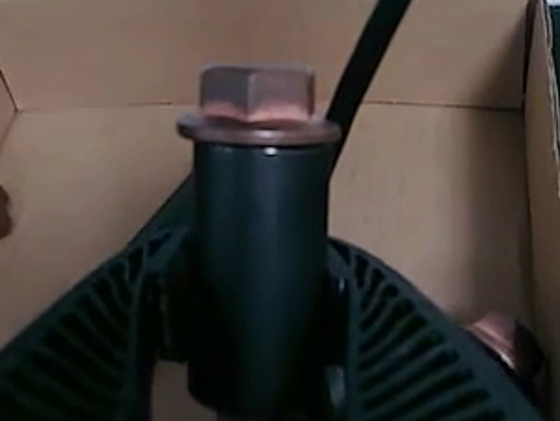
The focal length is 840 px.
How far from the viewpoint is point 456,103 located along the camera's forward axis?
0.765ft

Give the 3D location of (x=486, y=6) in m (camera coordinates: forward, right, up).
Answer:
(0.207, 0.051, 0.051)

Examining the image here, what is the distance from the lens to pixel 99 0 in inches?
8.48

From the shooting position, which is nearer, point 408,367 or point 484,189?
point 408,367

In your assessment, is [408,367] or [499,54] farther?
[499,54]

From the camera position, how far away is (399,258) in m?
0.203

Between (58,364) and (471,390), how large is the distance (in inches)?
1.82

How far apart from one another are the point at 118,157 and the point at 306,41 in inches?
2.45

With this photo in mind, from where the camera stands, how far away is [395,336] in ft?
0.346

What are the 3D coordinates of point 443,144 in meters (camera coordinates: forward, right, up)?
(0.225, 0.044, 0.018)

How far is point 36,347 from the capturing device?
0.099m

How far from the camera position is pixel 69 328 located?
0.104m

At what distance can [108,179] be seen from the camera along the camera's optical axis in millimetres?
230

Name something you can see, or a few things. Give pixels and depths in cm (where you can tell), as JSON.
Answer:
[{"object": "copper bolt", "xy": [255, 92]}, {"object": "black sleeve", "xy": [259, 239]}, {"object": "box", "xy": [240, 47], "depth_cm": 22.1}]

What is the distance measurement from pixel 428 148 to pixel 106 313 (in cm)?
13.7

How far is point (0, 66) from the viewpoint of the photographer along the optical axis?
0.235m

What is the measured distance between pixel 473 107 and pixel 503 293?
0.202ft
